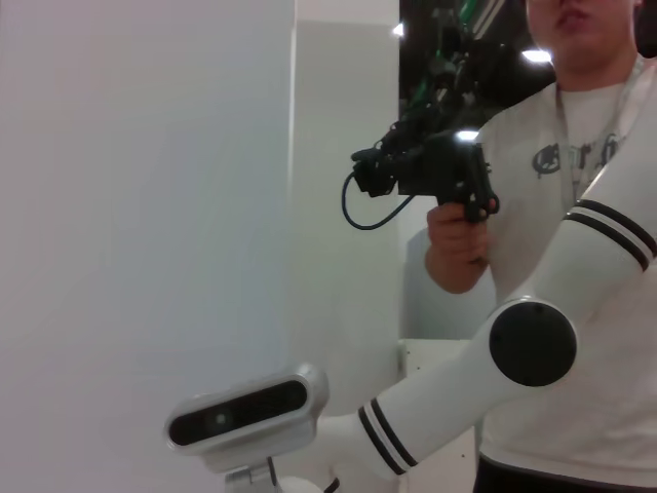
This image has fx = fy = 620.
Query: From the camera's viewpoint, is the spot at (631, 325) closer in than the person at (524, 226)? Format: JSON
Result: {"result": true}
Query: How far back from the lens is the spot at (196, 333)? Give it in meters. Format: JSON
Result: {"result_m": 0.771}
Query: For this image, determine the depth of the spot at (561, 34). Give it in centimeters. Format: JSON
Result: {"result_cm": 95.4}
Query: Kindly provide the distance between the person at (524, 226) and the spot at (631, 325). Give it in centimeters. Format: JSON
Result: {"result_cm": 24.0}
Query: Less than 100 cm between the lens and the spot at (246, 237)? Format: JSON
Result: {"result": true}
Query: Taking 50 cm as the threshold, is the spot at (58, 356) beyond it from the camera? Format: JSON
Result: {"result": true}
